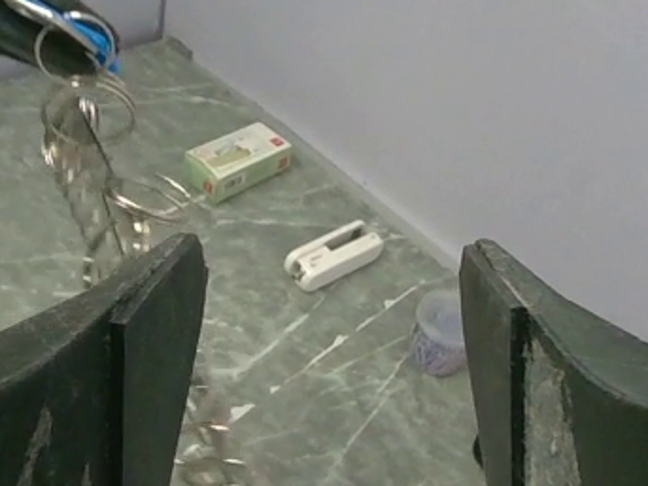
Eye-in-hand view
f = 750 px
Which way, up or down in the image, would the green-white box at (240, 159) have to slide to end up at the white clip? down
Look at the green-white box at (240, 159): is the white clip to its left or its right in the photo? right
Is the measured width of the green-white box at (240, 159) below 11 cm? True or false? true
